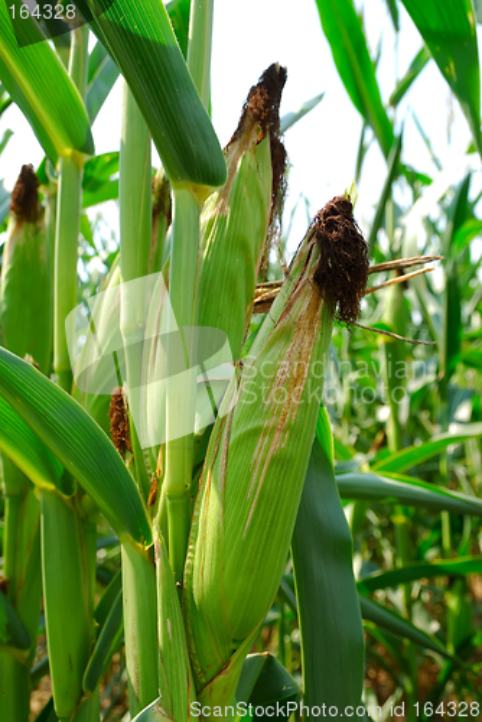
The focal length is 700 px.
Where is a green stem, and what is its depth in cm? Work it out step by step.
Pixel: (136, 257)
Edges: (124, 84), (145, 497)
Size in pixels = √((145 − 124)² + (497 − 84)²) = 414 px
Actual size ≈ 22.8 cm
Depth = focal length × actual size ÷ size in pixels = 700 × 22.8 ÷ 414 = 38.6 cm
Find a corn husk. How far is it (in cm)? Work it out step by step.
Pixel: (261, 459)
Edges: (201, 689), (339, 199)
Size in pixels = √((339 − 201)² + (689 − 199)²) = 509 px
Actual size ≈ 24.7 cm
Depth = focal length × actual size ÷ size in pixels = 700 × 24.7 ÷ 509 = 34.0 cm
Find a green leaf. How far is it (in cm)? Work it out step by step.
Pixel: (326, 585)
Edges: (321, 412), (338, 706)
Size in pixels = √((338 − 321)² + (706 − 412)²) = 294 px
Actual size ≈ 17.1 cm
Depth = focal length × actual size ÷ size in pixels = 700 × 17.1 ÷ 294 = 40.7 cm
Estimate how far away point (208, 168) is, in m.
0.327
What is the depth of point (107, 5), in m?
0.301
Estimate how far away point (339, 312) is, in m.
0.382
